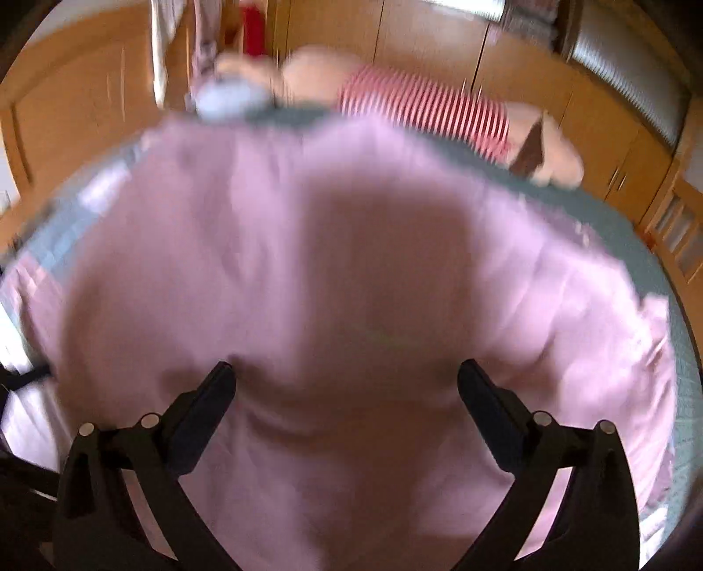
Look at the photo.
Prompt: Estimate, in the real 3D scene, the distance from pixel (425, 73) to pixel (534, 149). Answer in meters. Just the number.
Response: 0.520

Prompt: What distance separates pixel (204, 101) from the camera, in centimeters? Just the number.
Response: 60.9

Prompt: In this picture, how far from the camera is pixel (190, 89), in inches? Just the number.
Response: 23.4

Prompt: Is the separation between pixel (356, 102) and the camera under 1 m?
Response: Yep

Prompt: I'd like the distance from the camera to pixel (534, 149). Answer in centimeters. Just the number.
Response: 57.2

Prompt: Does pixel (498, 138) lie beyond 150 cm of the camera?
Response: Nope

